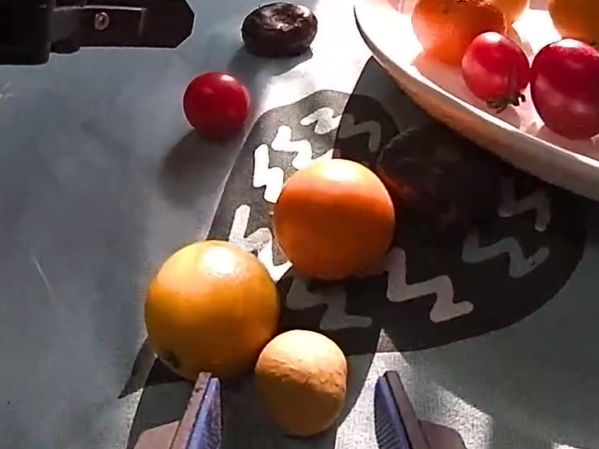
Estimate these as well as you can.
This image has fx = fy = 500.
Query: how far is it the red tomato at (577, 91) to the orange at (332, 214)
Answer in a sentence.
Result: The distance is about 10.9 centimeters.
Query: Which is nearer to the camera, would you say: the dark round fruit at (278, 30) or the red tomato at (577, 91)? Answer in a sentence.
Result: Pretty sure it's the red tomato.
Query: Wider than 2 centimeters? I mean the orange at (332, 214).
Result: yes
